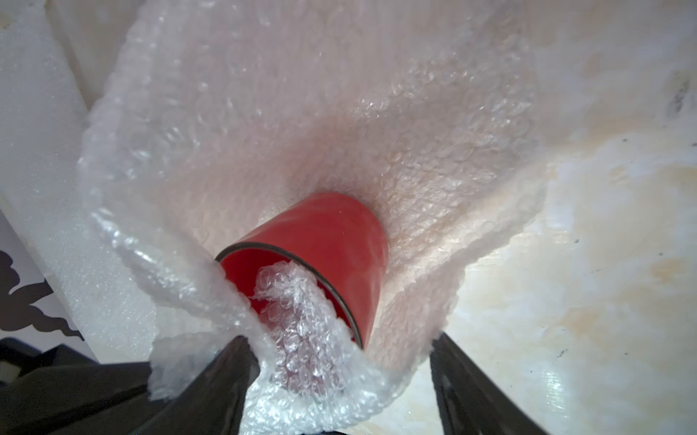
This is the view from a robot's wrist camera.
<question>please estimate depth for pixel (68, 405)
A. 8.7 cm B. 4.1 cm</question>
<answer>A. 8.7 cm</answer>
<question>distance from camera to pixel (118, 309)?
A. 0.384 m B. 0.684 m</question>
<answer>A. 0.384 m</answer>
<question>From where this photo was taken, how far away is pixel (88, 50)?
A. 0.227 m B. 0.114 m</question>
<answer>A. 0.227 m</answer>
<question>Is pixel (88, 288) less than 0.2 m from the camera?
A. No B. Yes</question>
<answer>A. No</answer>
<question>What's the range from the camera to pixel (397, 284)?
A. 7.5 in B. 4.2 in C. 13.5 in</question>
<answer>A. 7.5 in</answer>
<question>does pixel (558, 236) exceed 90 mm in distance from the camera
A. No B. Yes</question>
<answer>B. Yes</answer>
